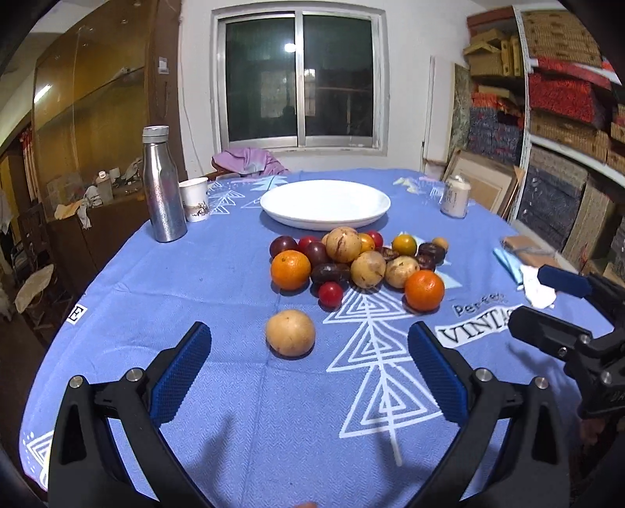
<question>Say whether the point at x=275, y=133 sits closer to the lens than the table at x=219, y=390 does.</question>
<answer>No.</answer>
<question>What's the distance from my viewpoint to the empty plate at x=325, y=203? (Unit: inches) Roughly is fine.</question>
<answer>About 20 inches.</answer>
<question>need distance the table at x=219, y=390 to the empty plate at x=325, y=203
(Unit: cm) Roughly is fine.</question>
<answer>About 43 centimeters.</answer>
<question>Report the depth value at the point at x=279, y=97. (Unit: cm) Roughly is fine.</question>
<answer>About 139 centimeters.</answer>
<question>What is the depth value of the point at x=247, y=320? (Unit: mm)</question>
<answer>About 245 millimeters.</answer>
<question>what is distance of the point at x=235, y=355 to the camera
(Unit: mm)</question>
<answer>About 205 millimeters.</answer>
